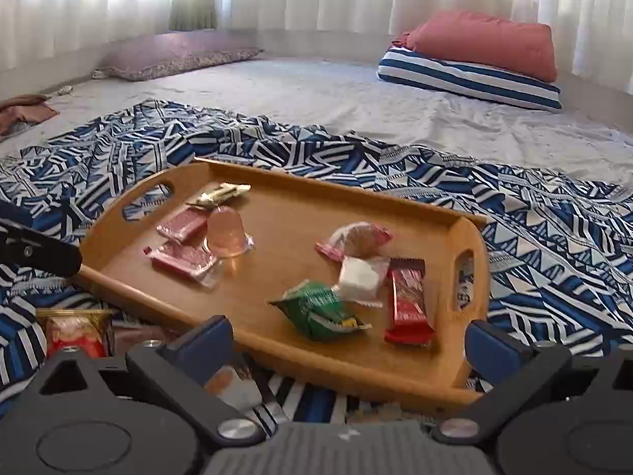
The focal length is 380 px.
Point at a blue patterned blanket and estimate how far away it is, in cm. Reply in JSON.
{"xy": [584, 235], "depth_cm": 43.7}
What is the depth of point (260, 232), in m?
0.387
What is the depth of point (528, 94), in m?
1.148
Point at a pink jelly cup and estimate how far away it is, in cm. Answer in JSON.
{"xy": [226, 232], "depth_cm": 34.6}
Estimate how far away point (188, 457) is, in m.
0.046
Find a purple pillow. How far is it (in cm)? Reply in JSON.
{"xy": [176, 54], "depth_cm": 130.8}
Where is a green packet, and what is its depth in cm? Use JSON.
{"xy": [322, 309], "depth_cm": 26.5}
